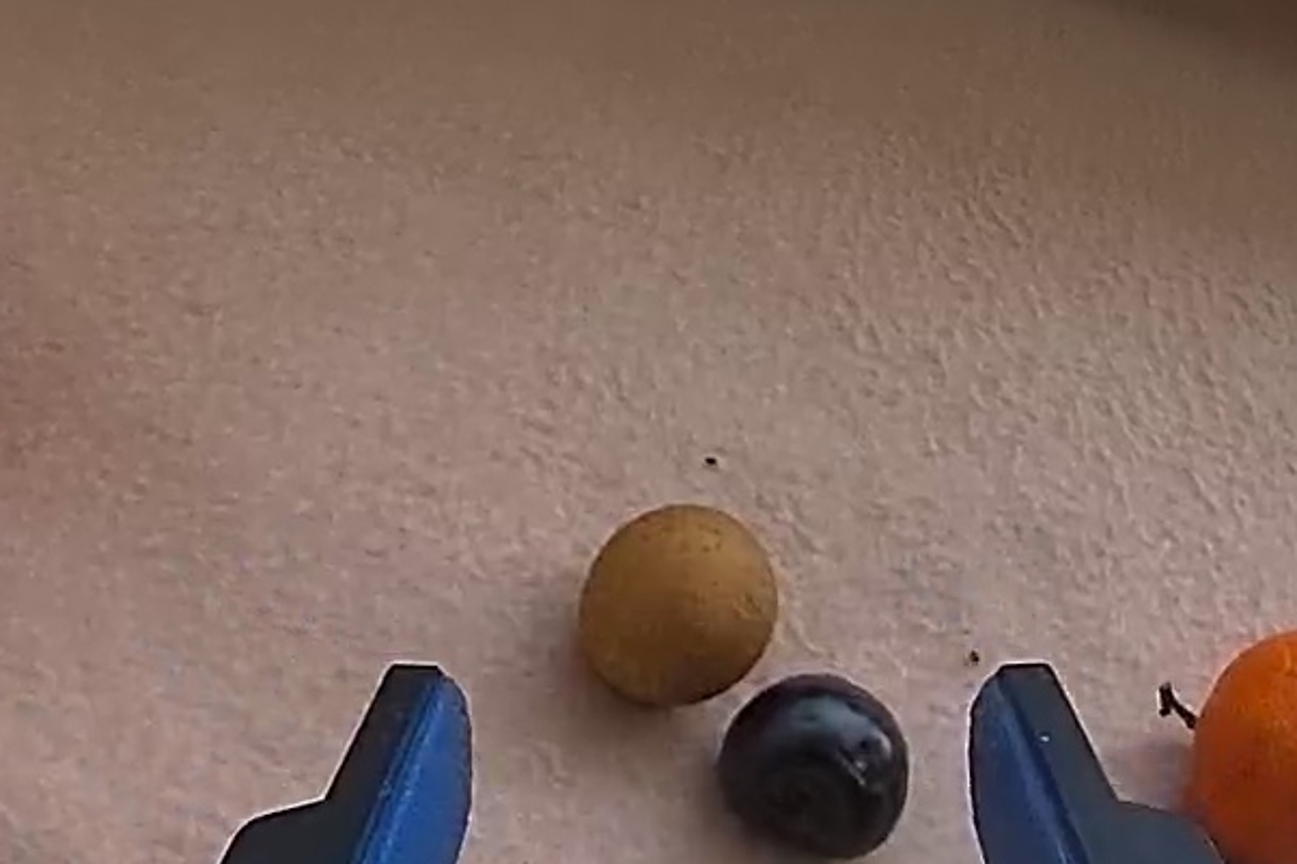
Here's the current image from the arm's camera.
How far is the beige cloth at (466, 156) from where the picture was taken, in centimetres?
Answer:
22.1 cm.
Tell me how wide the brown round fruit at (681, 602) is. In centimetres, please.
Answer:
Close to 2.4 cm.
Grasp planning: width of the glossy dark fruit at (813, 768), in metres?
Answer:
It measures about 0.023 m.
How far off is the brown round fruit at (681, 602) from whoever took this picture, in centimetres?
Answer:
About 15.9 cm.
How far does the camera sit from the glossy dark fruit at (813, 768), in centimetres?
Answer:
Roughly 15.4 cm.
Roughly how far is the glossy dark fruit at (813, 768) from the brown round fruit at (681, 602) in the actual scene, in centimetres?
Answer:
~2.6 cm
